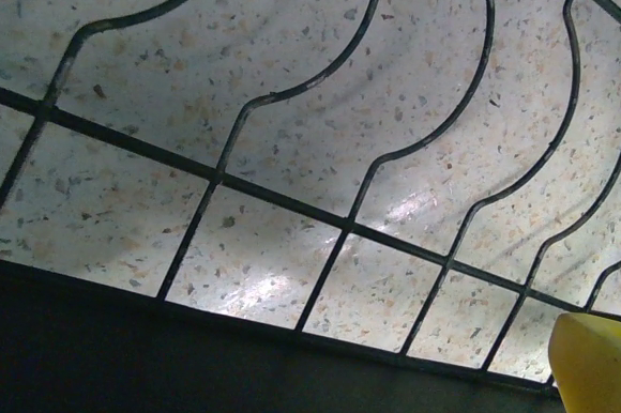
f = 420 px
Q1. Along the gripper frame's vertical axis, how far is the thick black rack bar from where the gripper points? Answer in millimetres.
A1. 43mm up.

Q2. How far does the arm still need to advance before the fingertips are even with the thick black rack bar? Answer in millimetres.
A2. About 29mm.

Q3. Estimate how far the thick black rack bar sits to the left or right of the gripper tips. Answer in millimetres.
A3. 72mm left.

